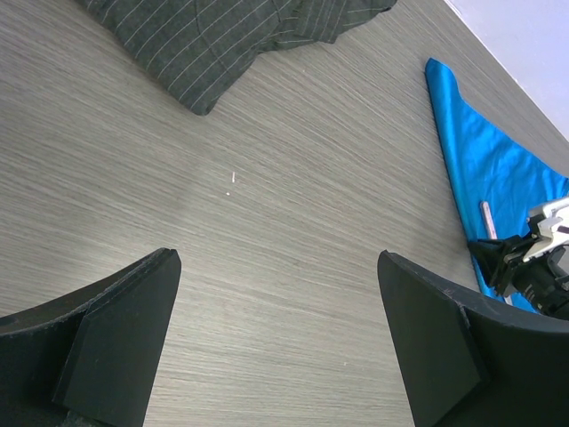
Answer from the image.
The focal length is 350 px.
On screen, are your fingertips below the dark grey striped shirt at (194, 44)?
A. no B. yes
B
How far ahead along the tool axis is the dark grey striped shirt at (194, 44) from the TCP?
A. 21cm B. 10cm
A
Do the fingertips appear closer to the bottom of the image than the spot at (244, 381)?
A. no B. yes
A
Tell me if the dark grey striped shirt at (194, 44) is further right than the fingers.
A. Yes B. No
B
